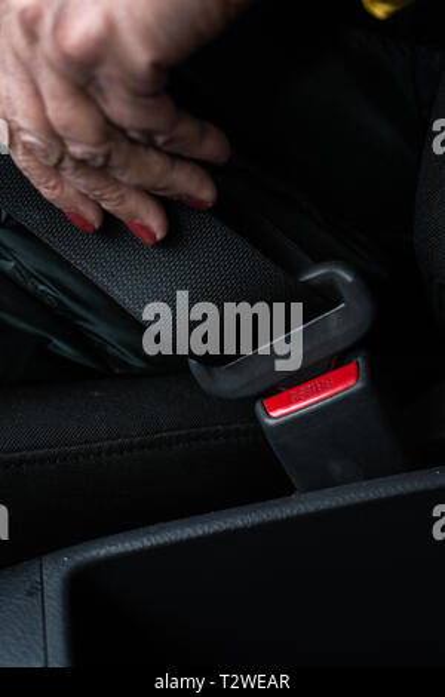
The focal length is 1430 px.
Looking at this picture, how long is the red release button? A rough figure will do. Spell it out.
Three centimetres
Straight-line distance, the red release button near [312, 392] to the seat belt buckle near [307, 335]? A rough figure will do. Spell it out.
Two centimetres
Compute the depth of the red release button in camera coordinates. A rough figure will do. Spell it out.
Forty-seven centimetres
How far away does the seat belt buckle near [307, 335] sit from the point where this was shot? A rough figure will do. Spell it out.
Forty-seven centimetres
